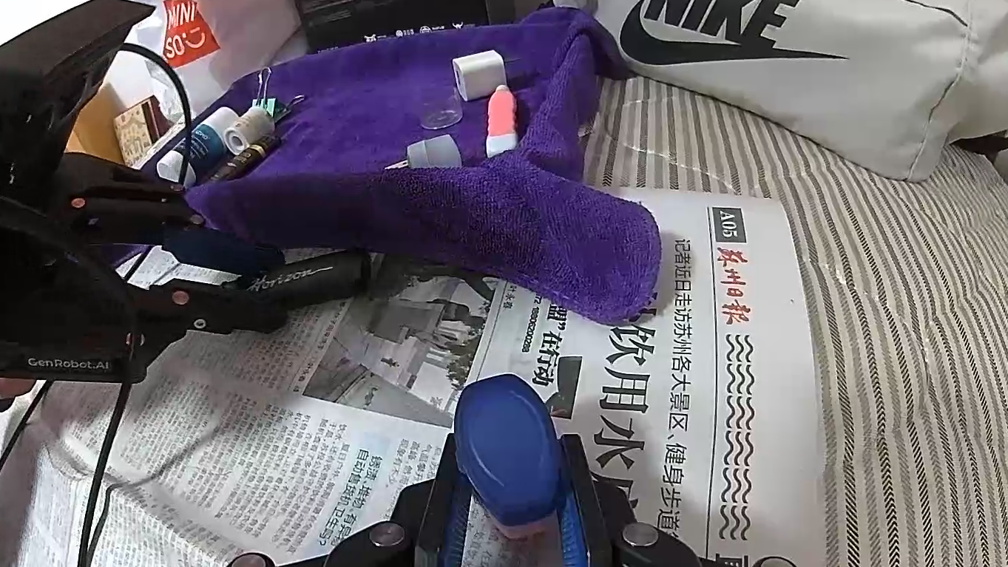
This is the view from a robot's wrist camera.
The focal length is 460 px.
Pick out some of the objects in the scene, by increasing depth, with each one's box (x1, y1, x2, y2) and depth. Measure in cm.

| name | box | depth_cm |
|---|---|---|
| purple towel | [189, 8, 660, 323] | 15.3 |
| white plastic cap | [486, 133, 518, 159] | 20.7 |

